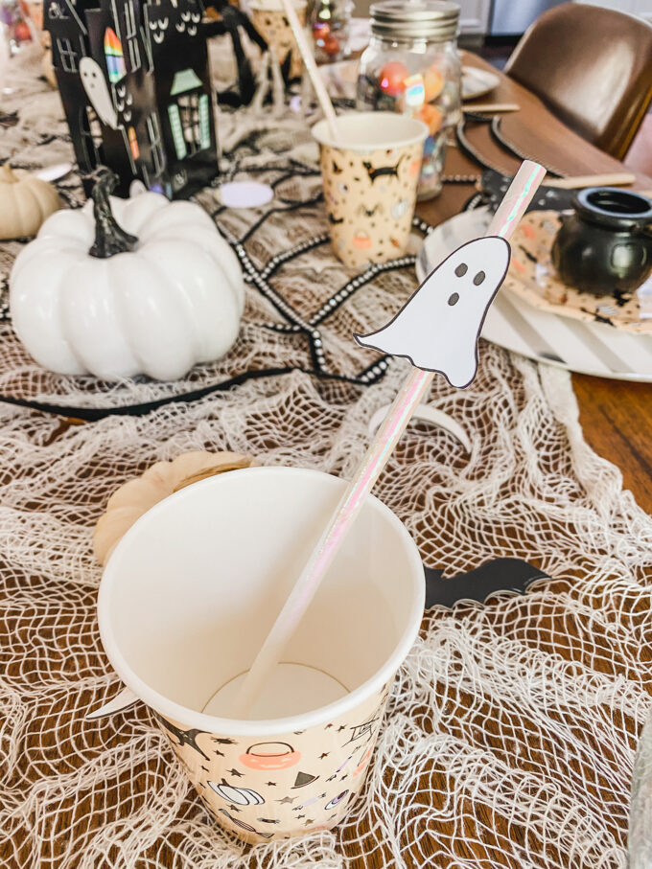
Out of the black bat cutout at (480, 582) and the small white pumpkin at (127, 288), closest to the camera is the black bat cutout.
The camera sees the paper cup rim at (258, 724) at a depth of 22 cm.
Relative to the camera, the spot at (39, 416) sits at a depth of 42 cm.
